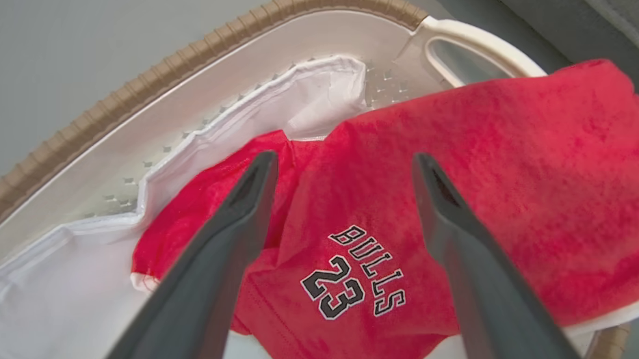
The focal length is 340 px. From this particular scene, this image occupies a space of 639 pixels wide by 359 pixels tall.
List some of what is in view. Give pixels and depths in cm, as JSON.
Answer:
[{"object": "white sheet", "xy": [49, 305], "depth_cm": 17.0}]

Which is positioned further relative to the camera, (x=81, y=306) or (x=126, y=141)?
(x=81, y=306)

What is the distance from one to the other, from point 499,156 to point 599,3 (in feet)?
0.653

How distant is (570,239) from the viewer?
14.6cm

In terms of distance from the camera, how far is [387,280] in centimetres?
21.1

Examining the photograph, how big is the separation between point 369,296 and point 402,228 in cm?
5.4

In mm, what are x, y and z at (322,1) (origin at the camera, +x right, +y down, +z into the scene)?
(2, -92, 163)

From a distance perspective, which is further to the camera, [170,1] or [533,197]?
[170,1]

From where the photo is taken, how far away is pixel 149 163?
0.182 metres

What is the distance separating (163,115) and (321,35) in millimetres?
96

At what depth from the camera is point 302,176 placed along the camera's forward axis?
0.686 feet

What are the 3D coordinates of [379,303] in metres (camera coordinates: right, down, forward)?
(0.038, 0.077, 0.214)

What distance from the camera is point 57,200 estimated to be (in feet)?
0.499

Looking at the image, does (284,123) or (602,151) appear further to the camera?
(284,123)

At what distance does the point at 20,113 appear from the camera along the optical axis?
0.926ft

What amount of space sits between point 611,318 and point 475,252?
0.132 meters

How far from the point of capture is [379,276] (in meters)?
0.213

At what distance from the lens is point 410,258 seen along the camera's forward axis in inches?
7.81
